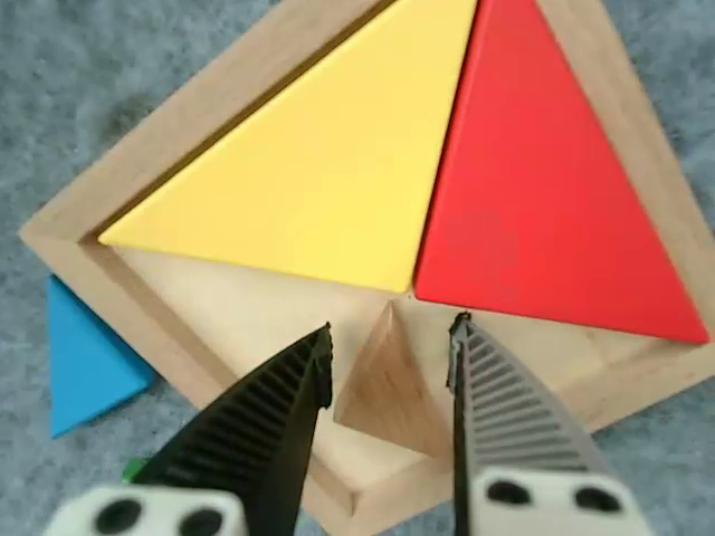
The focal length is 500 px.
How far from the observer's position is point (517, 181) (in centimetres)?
10.0

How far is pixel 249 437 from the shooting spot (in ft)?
0.295

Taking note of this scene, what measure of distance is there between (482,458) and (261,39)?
82 millimetres

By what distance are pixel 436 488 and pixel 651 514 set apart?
0.224ft

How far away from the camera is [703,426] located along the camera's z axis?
0.445 feet

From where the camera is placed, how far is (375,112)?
96mm

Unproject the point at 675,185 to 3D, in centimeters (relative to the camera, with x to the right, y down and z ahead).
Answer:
(6.3, -1.6, 10.0)

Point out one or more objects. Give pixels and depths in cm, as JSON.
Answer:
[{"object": "light blue triangle", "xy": [89, 357], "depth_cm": 12.1}, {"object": "small bare-wood triangle", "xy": [385, 385], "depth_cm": 11.9}]

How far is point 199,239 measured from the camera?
0.107m

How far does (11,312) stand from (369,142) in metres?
0.100

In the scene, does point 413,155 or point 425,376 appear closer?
point 413,155

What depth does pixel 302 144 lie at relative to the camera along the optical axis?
0.323ft

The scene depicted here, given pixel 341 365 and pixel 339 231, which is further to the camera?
pixel 341 365

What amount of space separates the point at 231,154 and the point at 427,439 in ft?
0.272

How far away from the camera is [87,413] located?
127 millimetres

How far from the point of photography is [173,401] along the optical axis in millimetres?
137

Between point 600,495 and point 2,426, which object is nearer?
point 600,495

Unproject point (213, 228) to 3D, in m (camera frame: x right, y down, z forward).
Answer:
(-0.030, -0.009, 0.106)
